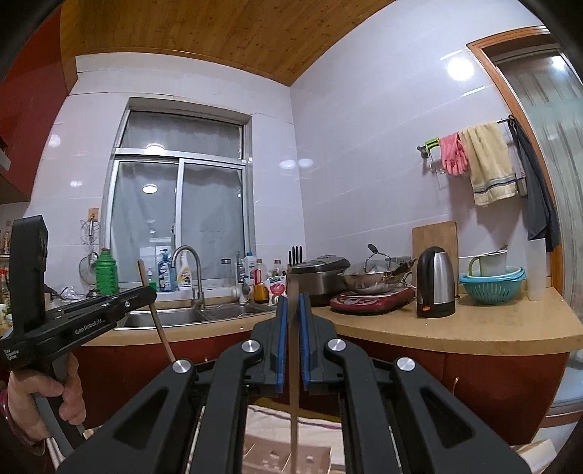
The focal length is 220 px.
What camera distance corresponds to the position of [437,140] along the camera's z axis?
816 millimetres

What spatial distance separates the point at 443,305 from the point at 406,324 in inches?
5.52

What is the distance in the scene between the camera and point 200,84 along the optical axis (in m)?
1.439

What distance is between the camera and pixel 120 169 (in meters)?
1.216

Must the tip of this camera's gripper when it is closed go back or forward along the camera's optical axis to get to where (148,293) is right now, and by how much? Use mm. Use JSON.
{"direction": "forward", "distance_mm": 55}

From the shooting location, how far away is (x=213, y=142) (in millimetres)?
1719

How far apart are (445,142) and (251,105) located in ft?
5.376

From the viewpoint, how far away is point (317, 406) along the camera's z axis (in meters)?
0.566

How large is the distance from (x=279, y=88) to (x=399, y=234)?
1941 millimetres

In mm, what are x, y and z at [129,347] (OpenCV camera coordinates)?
(-594, 368, 589)

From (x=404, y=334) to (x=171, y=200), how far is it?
5.320ft

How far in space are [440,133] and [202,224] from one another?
5.403ft

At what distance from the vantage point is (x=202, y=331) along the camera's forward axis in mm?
763

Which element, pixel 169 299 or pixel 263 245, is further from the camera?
pixel 263 245

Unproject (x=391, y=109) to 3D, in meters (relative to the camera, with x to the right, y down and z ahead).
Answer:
(0.612, -0.844, 1.086)

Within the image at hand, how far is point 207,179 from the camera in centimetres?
163.7

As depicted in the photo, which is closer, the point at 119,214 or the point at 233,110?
the point at 119,214

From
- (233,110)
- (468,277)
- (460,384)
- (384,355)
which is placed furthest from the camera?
(233,110)

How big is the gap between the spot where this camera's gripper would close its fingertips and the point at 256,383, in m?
0.066

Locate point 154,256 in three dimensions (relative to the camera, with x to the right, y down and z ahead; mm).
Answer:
(-958, 72, 1340)

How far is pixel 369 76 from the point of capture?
1.176 m

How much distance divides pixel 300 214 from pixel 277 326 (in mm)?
1780

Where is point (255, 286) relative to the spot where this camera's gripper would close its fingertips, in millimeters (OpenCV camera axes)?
(-229, 207, 1224)

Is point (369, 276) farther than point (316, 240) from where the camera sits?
No

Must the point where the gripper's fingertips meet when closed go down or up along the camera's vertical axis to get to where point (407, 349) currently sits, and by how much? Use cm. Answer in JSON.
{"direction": "down", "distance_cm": 24.8}

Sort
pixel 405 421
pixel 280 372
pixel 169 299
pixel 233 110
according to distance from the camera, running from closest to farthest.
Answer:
pixel 405 421 → pixel 280 372 → pixel 169 299 → pixel 233 110

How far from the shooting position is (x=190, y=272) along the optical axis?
133.7cm
